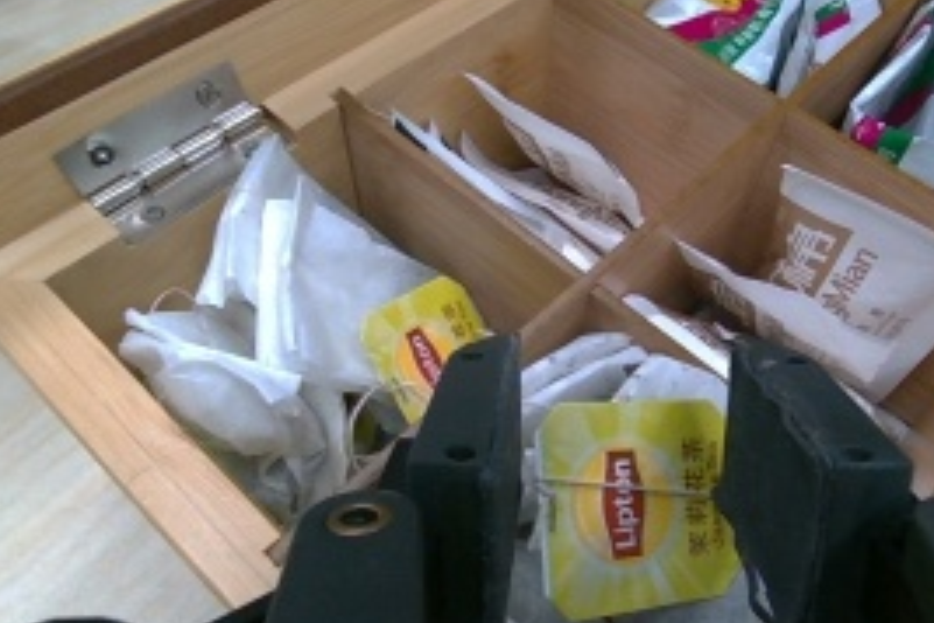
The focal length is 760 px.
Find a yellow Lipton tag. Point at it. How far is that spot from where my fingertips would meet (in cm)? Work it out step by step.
Where the fingertips would meet: at (628, 414), depth: about 11.4 cm
Yellow Lipton tag: at (638, 537), depth: about 10.5 cm
Ahead = object depth - fingertip depth = 10.5 - 11.4 = -0.9 cm
Right of the fingertips: about 0.1 cm
Down from the fingertips: about 1.6 cm
Straight-line distance = sqrt(ahead^2 + right^2 + down^2) = sqrt((-0.9)^2 + 0.1^2 + 1.6^2) = 1.8 cm
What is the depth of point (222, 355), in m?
0.126
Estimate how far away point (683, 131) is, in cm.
19.5
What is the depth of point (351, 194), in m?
0.179
